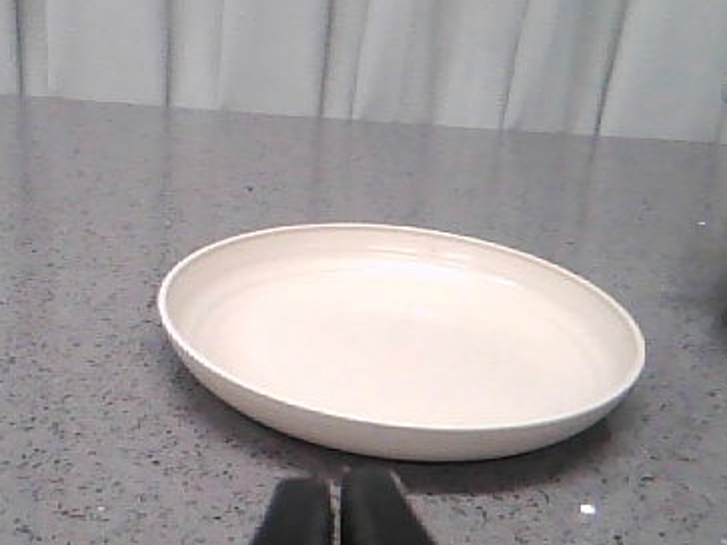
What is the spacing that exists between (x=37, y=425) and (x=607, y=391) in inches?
8.33

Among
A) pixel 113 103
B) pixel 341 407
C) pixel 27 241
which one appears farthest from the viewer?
pixel 113 103

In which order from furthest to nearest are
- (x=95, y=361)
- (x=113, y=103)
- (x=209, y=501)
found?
(x=113, y=103)
(x=95, y=361)
(x=209, y=501)

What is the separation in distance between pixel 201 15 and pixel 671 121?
0.416 m

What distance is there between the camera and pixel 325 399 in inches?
14.71

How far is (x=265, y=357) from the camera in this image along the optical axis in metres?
0.400

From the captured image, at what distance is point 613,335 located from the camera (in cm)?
41.7

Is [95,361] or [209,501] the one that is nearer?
[209,501]

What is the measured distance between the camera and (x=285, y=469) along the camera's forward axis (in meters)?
0.338

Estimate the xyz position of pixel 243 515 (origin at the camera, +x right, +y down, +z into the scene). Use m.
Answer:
(-0.038, 0.077, 0.311)

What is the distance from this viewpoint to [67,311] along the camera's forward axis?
1.443ft

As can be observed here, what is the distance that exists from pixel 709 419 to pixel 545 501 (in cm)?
10.4

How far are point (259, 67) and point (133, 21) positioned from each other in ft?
0.356

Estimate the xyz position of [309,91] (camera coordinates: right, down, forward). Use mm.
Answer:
(-46, -154, 843)

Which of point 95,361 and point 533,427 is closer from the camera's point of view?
point 533,427

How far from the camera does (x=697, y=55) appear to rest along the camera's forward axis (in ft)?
2.809

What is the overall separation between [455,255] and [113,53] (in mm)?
445

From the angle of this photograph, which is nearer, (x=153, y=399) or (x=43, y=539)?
(x=43, y=539)

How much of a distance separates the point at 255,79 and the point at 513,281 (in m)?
0.427

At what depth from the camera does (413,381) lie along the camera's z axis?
39.7cm

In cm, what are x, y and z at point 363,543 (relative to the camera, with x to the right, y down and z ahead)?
(0.0, 2.7, 9.7)

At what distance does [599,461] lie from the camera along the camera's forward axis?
1.197 ft

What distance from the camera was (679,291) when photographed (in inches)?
21.07
